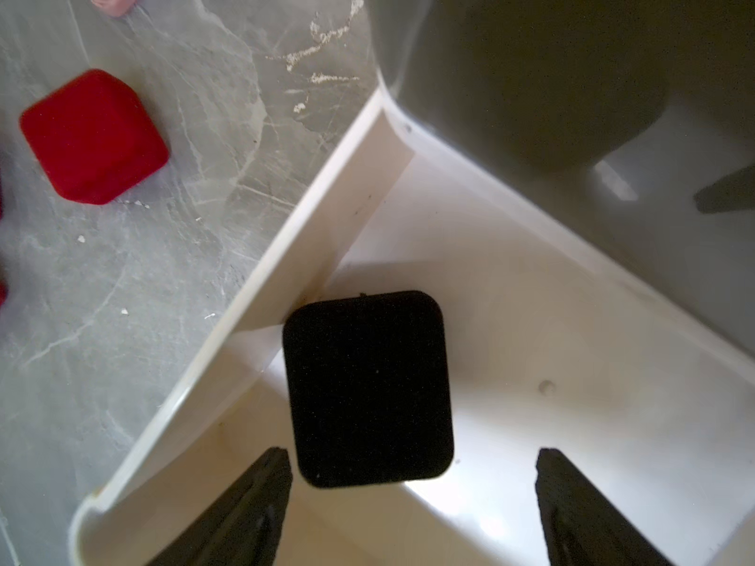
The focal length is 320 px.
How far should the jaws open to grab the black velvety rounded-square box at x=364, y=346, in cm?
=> 5.3 cm
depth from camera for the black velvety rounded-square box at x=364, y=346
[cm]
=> 10.5 cm
